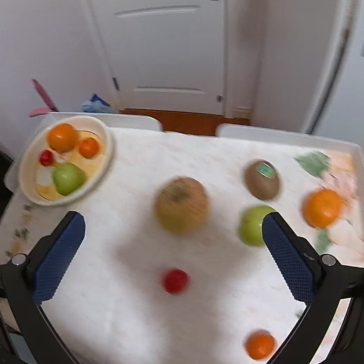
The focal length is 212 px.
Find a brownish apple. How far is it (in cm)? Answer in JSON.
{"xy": [181, 209], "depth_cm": 22.6}
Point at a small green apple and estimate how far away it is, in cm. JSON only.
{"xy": [254, 223], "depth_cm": 22.0}
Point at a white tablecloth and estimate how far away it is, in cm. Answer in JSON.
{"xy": [119, 298], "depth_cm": 21.7}
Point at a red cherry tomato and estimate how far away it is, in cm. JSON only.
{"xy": [175, 280], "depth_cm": 20.8}
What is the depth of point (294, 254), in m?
0.07
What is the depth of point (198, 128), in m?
1.39
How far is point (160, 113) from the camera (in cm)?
152.9
